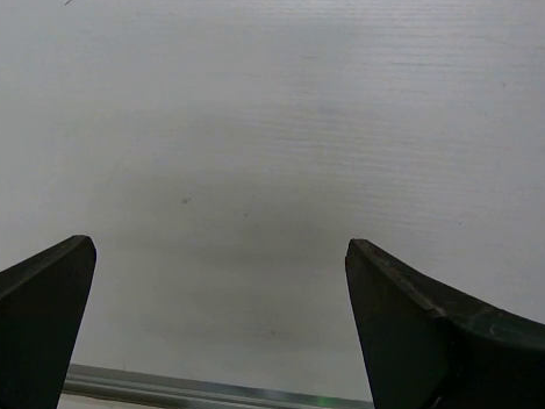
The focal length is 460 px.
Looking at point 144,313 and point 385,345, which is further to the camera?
point 144,313

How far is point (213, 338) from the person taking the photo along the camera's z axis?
310 mm

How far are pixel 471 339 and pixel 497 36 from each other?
21.8cm

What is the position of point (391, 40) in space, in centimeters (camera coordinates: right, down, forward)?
(6.3, -8.8, 24.7)

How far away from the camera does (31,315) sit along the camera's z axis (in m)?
0.10

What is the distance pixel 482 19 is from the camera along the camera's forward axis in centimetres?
24.1

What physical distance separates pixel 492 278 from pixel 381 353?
0.20m

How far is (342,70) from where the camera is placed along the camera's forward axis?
253 mm

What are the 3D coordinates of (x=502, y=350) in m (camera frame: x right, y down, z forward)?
(0.031, 0.020, 0.065)

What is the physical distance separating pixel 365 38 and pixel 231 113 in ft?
0.27

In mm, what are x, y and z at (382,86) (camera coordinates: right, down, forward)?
(60, -65, 254)

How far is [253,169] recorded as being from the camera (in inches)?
10.75

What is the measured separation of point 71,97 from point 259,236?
14.4 cm

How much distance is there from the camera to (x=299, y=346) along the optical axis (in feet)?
1.00

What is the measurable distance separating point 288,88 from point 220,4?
60mm

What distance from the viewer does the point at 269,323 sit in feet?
0.99

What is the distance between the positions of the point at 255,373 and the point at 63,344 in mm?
212

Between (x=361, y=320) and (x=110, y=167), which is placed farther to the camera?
(x=110, y=167)

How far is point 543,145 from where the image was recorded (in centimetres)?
25.8

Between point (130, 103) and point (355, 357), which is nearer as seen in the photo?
point (130, 103)

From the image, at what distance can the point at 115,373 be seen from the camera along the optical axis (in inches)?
12.76

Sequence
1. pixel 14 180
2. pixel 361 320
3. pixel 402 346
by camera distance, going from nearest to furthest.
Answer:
pixel 402 346
pixel 361 320
pixel 14 180

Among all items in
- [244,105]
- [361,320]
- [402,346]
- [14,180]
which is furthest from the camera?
[14,180]
